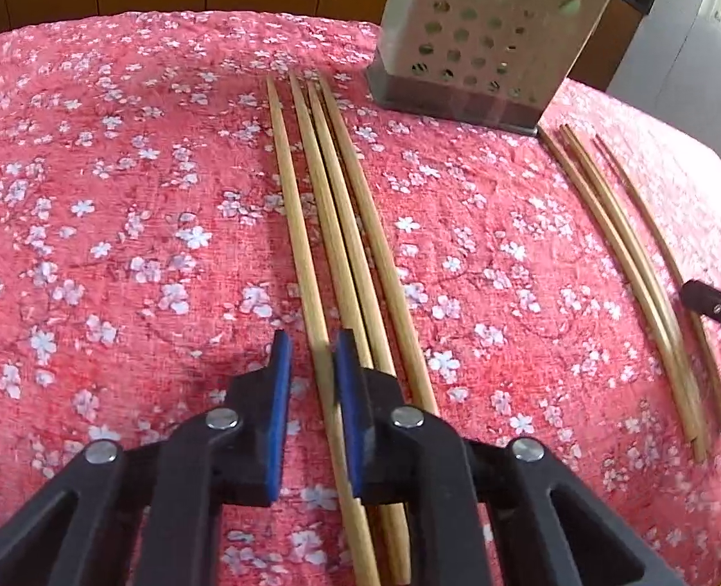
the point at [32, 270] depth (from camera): 11.4 cm
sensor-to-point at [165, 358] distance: 11.6 cm
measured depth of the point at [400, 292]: 14.7 cm
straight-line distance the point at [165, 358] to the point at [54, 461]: 5.3 cm
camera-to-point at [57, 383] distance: 9.9 cm
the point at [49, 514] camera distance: 4.4 cm
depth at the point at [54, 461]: 8.6 cm
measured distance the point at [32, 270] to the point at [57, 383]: 5.0 cm
